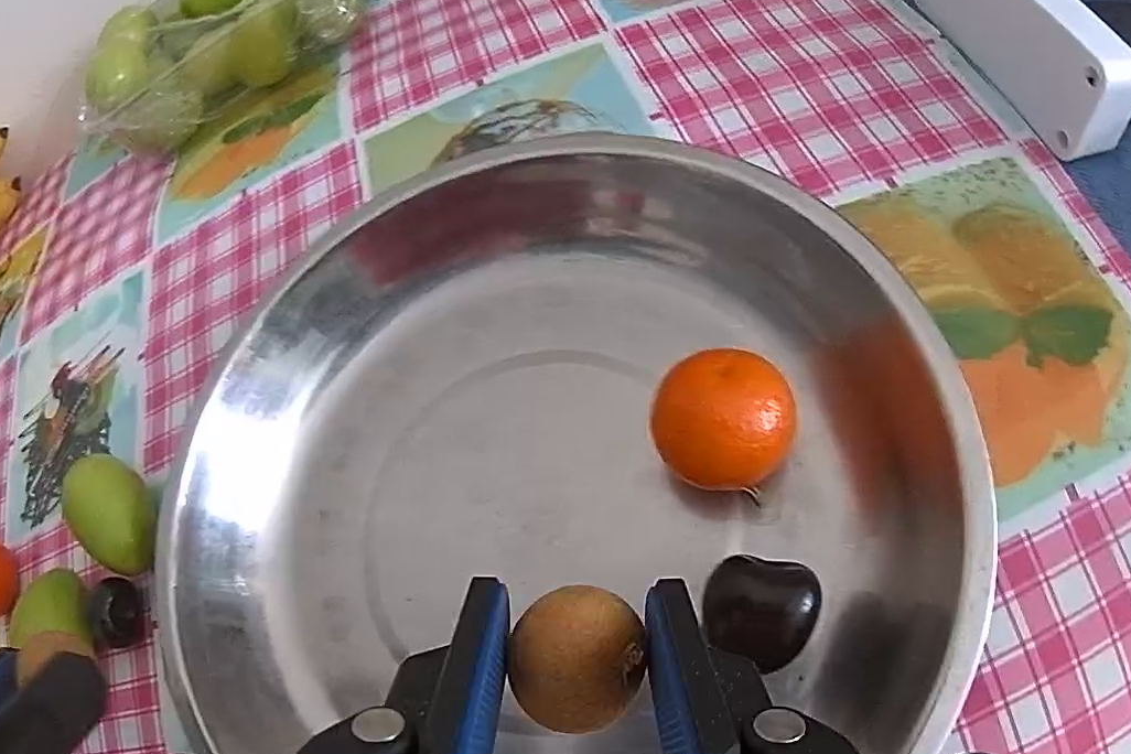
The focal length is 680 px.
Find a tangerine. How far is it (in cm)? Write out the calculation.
Pixel: (723, 420)
Opposite edges: (649, 419), (796, 419)
Apparent size = 796 - 649 = 147 px
True size ~ 3.7 cm
Depth = focal length * true size / apparent size = 680 * 3.7 / 147 = 17.1 cm
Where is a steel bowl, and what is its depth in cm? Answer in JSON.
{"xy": [293, 348], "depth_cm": 21.5}
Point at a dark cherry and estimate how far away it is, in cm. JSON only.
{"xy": [762, 613], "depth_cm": 14.7}
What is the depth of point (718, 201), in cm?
18.9
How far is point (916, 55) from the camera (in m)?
0.225
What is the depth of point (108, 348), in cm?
27.8
